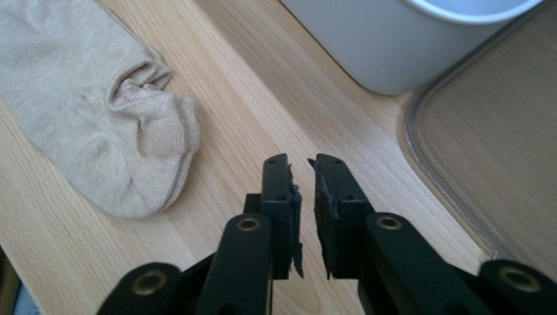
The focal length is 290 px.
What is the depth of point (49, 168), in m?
0.167
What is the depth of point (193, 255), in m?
0.159
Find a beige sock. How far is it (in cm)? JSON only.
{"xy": [113, 127], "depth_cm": 17.1}
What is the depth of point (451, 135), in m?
0.174
